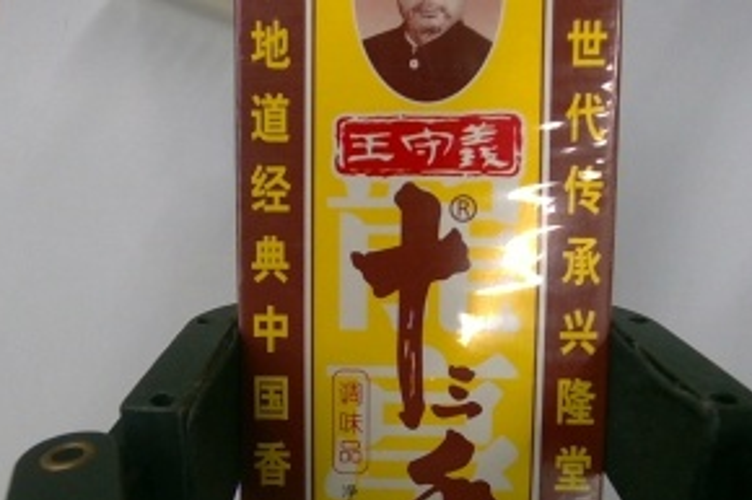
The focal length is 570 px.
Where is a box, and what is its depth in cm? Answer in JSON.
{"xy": [429, 107], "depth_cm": 7.8}
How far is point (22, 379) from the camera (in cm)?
22.2
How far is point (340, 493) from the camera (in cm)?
8.3
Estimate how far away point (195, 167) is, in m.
0.232
